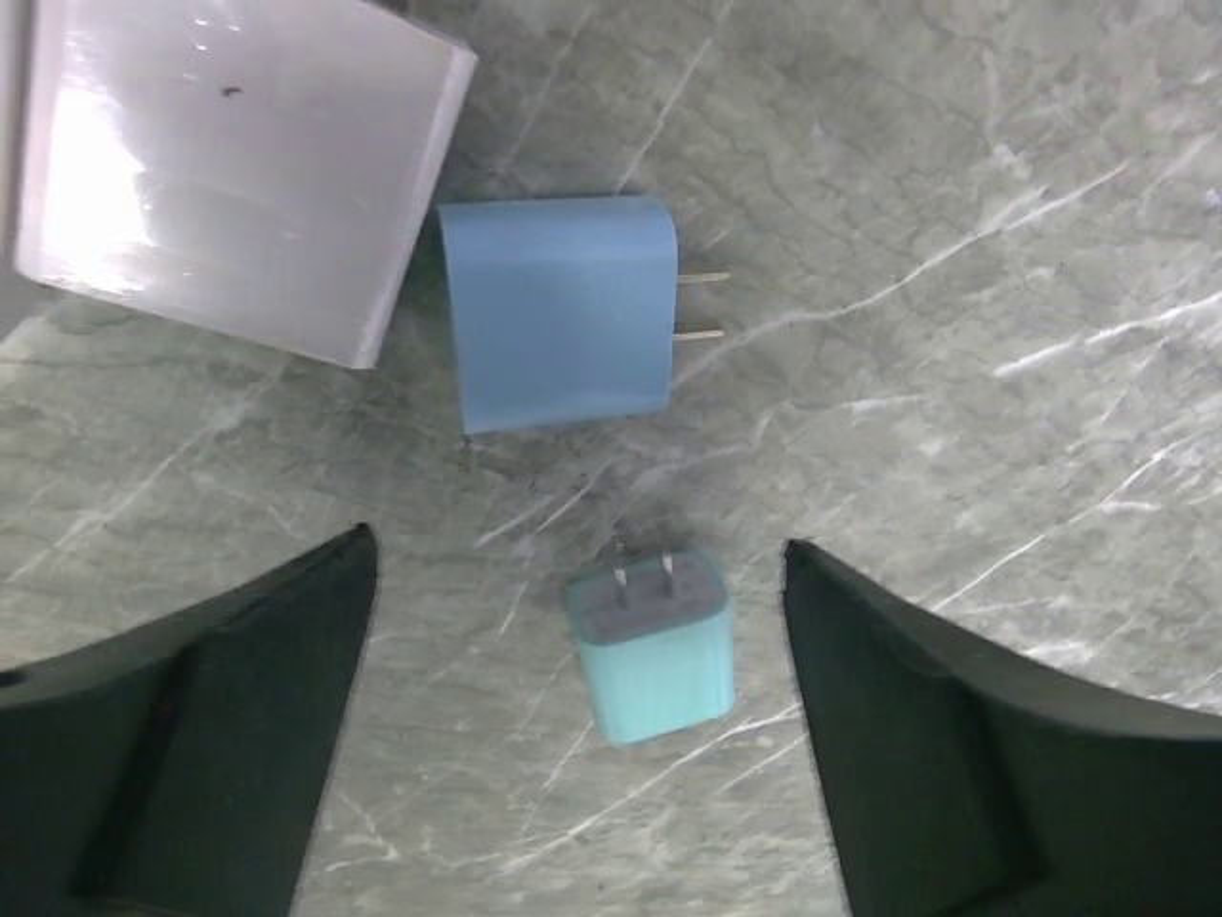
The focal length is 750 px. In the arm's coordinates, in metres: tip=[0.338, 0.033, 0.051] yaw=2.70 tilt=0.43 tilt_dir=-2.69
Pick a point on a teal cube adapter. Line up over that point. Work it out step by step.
Teal cube adapter: at (652, 619)
Going straight down, the gripper lands at: (538, 450)
Offset right in the picture ~ 0.024 m
Offset up in the picture ~ -0.043 m
Picture right, in the arm's axes = (cos(yaw), sin(yaw)) = (cos(2.70), sin(2.70)) = (-0.904, 0.427)
Picture up, in the arm's axes = (-sin(yaw), cos(yaw)) = (-0.427, -0.904)
Move = offset right * picture right + offset up * picture up = 0.024 * (-0.904, 0.427) + (-0.043) * (-0.427, -0.904) = (-0.003, 0.049) m
Goal = tip + move = (0.338, 0.033) + (-0.003, 0.049) = (0.335, 0.082) m
Distance to move = sqrt((-0.003)**2 + 0.049**2) = 0.049 m
Already lined up (within 0.02 m)? 0.049 >= 0.02, so no
